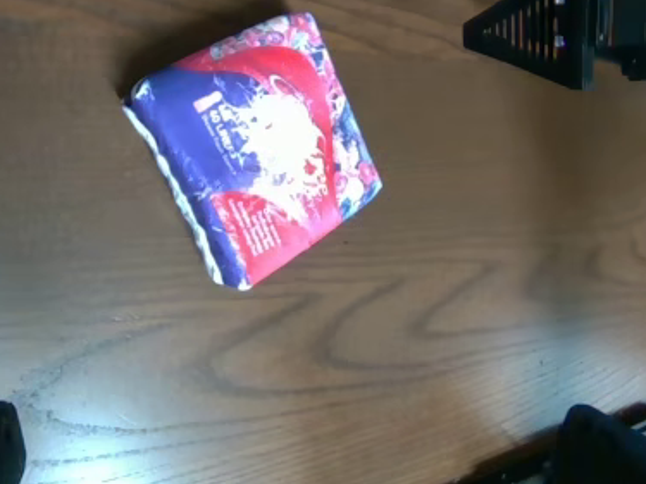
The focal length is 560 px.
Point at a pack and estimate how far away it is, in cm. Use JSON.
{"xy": [254, 145], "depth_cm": 32.5}
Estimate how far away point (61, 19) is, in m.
0.324
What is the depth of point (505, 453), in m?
0.549
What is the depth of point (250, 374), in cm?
40.5
